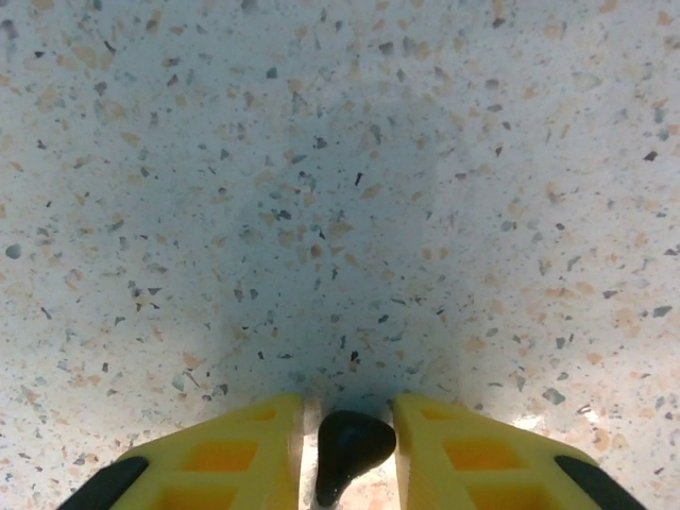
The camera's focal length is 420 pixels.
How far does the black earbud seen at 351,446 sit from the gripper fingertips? 0.008 m
